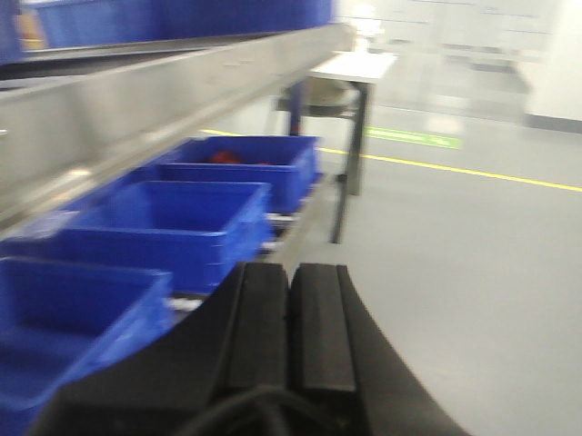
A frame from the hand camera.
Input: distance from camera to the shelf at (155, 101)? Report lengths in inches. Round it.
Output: It's roughly 21 inches from the lens.
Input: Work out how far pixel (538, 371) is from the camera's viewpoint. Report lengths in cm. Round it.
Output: Around 137 centimetres.
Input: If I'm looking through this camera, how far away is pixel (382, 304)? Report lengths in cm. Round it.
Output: Maybe 162 centimetres.
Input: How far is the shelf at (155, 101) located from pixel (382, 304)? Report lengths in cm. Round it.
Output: Close to 130 centimetres.
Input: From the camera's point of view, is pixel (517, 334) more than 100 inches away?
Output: no
